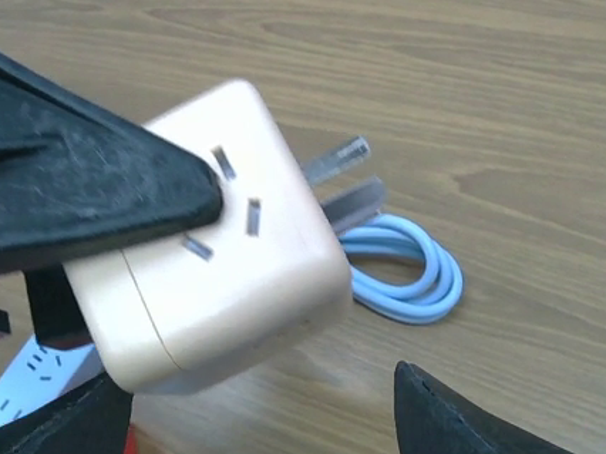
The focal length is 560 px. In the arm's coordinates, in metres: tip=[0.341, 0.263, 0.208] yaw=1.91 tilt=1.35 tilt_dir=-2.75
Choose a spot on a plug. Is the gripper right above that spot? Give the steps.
Plug: pixel (187, 310)
Where the gripper would land: (260, 381)
Offset right in the picture ≈ -0.004 m
Offset up in the picture ≈ 0.001 m
Picture right, in the arm's axes = (cos(yaw), sin(yaw)) = (cos(1.91), sin(1.91)) = (-0.333, 0.943)
Picture up, in the arm's axes = (-sin(yaw), cos(yaw)) = (-0.943, -0.333)
Move = offset right × picture right + offset up × picture up = -0.004 × (-0.333, 0.943) + 0.001 × (-0.943, -0.333) = (0.000, -0.004) m
New position = tip + move = (0.341, 0.263) + (0.000, -0.004) = (0.341, 0.259) m
Distance to move = √(0.000² + (-0.004)²) = 0.004 m
Lined up (within 0.02 m)? 0.004 < 0.02, so yes
